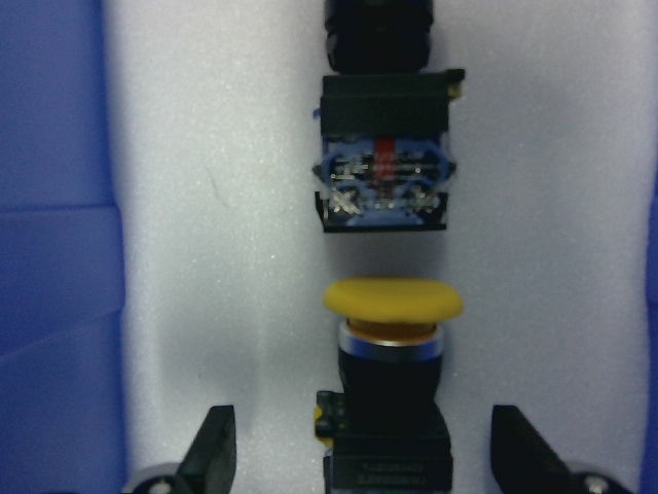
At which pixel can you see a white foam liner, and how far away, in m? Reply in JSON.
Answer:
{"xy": [205, 205], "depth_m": 0.152}

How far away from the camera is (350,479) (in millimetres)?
127

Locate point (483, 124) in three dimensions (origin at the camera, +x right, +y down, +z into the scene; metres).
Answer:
(0.048, -0.039, 0.149)

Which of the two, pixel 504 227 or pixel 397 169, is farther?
pixel 504 227

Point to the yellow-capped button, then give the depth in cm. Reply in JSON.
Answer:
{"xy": [390, 361], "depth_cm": 12.7}

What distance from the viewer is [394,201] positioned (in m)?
0.122

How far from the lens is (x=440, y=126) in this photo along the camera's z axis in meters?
0.119

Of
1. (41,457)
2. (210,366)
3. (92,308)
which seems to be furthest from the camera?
(210,366)

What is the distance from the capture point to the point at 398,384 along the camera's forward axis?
128mm

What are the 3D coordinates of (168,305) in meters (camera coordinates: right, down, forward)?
(-0.053, 0.018, 0.155)

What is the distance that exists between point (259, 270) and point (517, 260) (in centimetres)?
8.3

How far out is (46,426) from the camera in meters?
0.119

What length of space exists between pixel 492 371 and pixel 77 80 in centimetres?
15.4

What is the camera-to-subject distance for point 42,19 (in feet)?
0.391

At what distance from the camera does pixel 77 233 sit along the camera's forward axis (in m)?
0.130

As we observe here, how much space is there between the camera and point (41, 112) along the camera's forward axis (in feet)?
0.388

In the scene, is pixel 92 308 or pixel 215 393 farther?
pixel 215 393

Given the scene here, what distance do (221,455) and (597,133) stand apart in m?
0.147

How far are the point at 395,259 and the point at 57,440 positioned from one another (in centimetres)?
10.7
